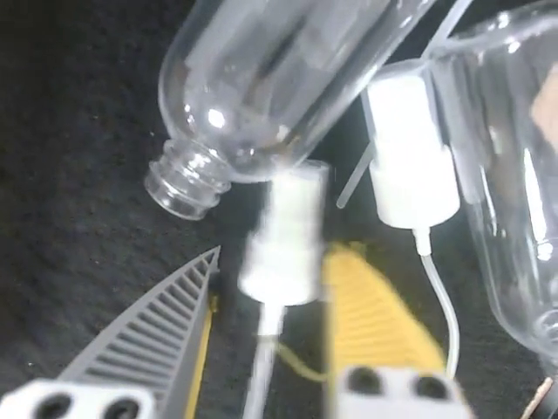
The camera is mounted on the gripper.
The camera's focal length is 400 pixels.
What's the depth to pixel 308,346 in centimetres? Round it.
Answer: approx. 15 centimetres
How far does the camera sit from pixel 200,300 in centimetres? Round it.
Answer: approx. 11 centimetres
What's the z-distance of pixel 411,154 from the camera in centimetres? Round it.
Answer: approx. 11 centimetres
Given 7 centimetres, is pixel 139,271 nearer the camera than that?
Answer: no
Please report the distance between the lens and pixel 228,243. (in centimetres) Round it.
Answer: approx. 14 centimetres
